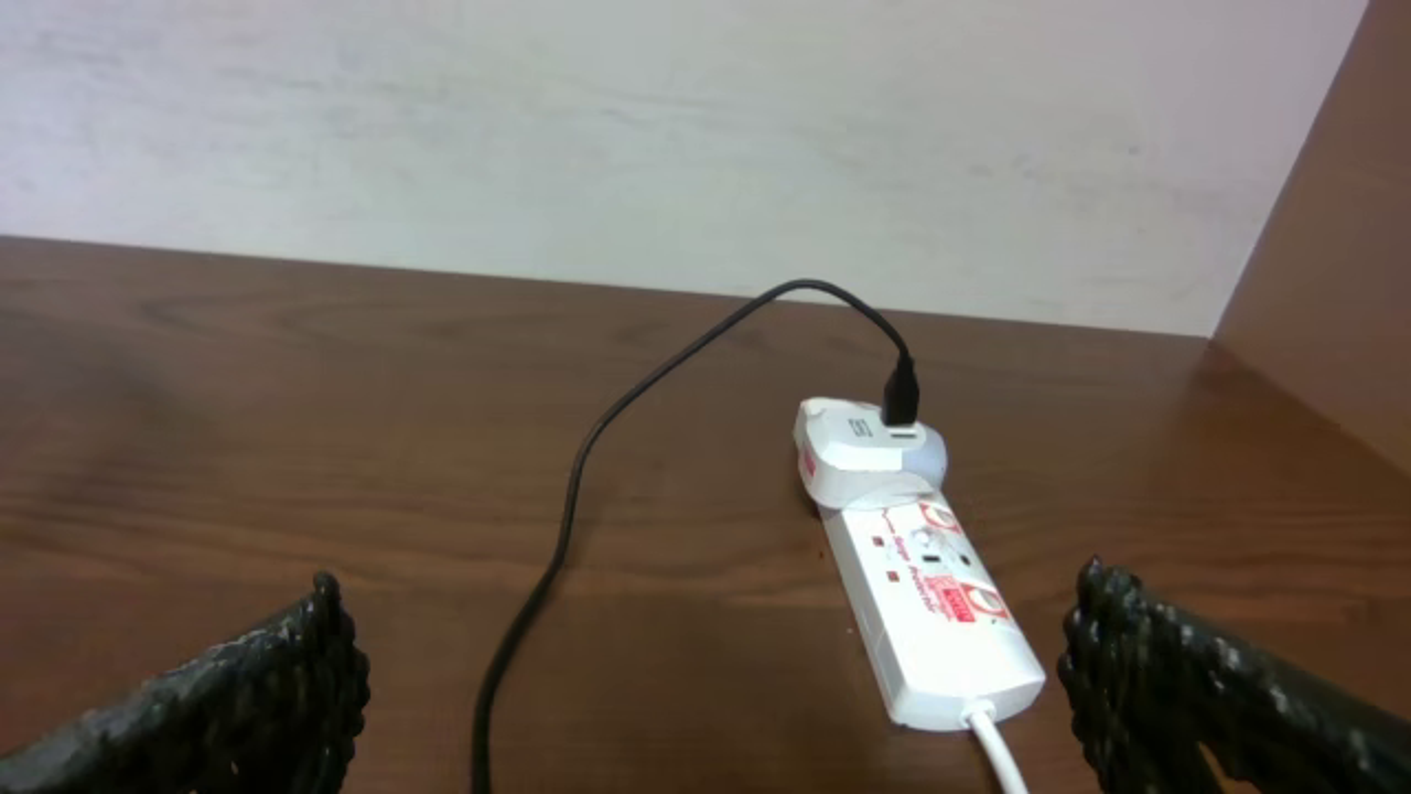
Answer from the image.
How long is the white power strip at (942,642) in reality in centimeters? approx. 9.6 centimeters
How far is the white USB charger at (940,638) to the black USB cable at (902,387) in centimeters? approx. 11.8 centimeters
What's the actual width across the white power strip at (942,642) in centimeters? approx. 6.2 centimeters
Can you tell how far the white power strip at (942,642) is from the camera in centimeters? approx. 28.3 centimeters
